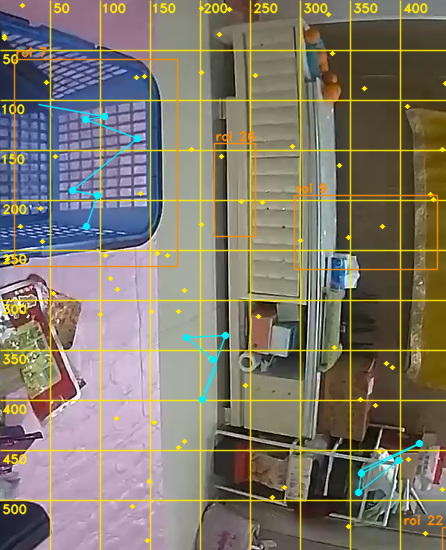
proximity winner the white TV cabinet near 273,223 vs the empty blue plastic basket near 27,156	the empty blue plastic basket
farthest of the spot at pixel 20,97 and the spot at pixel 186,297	the spot at pixel 186,297
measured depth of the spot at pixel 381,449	1.71 m
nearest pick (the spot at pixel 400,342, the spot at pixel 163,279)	the spot at pixel 163,279
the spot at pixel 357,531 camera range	1.73 m
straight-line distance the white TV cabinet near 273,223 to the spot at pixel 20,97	1.68 m
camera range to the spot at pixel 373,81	1.82 m
